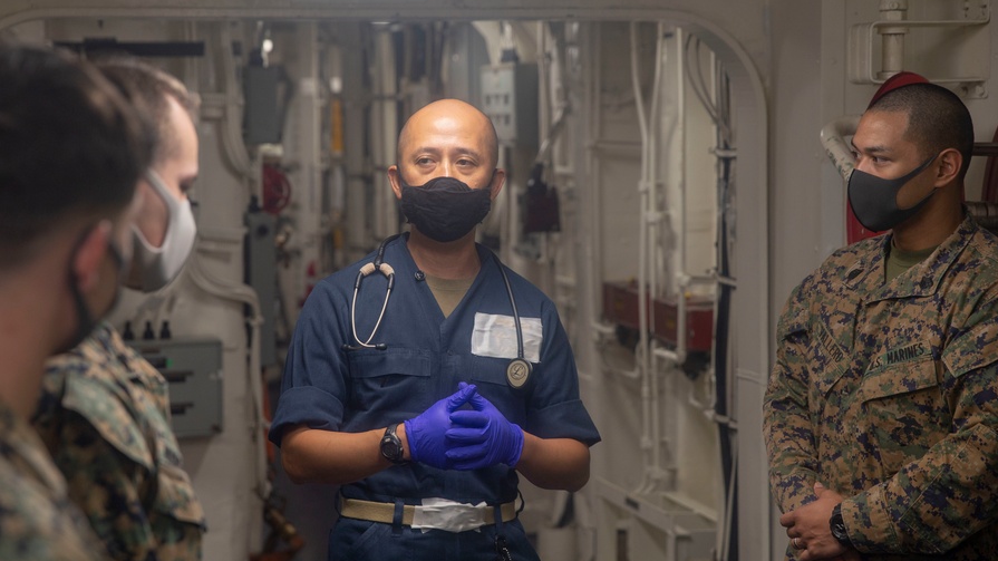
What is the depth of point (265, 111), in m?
5.156
